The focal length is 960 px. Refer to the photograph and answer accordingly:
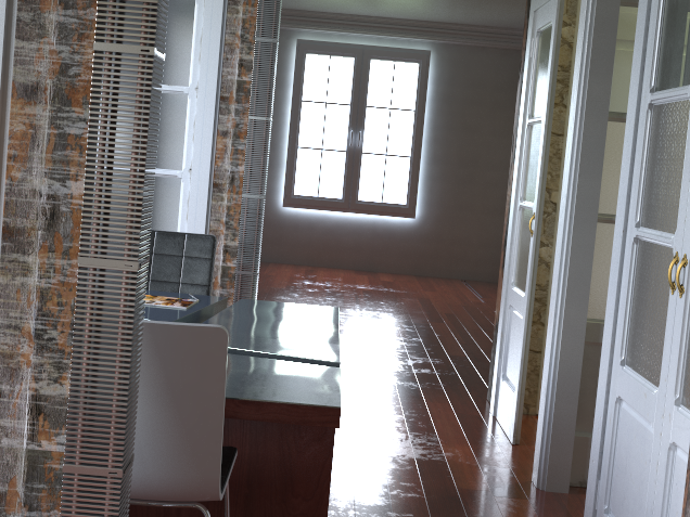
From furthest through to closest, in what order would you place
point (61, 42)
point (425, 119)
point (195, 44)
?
point (425, 119) > point (195, 44) > point (61, 42)

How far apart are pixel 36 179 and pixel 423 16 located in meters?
9.51

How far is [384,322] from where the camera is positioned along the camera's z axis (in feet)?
26.2

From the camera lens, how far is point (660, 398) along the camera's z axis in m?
2.77

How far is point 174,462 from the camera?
228 cm

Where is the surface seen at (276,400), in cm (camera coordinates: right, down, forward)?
(-18, 38, 259)

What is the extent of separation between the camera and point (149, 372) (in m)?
2.20

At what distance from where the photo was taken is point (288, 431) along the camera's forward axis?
3.04 meters

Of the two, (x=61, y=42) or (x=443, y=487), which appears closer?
(x=61, y=42)

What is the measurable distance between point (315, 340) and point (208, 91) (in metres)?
1.89

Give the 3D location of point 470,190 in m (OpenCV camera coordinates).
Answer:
(1.49, -0.82, 11.48)

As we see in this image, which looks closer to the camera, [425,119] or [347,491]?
[347,491]

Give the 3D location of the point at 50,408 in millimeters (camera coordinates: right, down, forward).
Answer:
(-561, 285, 1831)

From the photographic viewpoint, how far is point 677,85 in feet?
9.40

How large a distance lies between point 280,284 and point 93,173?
7923 millimetres

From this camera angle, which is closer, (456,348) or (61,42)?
(61,42)

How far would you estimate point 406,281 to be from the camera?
10.9 m

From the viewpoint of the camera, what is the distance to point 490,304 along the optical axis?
9677 mm

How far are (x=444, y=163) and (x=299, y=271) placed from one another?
2194 mm

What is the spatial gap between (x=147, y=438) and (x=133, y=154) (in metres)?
0.79

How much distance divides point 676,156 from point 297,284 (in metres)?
7.15

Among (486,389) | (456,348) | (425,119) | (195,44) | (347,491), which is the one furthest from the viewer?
(425,119)

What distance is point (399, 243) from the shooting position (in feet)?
37.9
